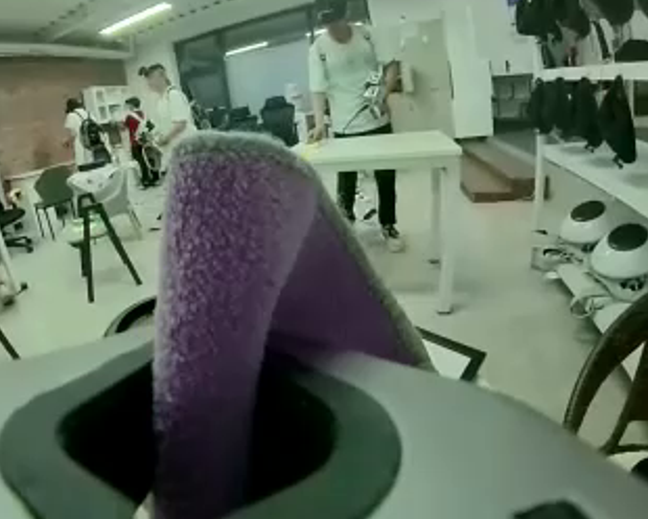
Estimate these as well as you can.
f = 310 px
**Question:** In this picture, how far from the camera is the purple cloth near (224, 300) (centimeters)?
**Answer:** Approximately 7.3 cm.

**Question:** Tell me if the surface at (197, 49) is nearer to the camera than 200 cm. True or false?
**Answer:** False.

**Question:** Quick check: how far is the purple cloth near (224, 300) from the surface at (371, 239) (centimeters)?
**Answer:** Approximately 232.8 cm.

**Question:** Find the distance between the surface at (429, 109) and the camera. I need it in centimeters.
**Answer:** Approximately 400.4 cm.

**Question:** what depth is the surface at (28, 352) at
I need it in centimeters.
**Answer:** Approximately 122.3 cm.

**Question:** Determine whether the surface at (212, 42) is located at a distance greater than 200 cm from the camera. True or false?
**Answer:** True.

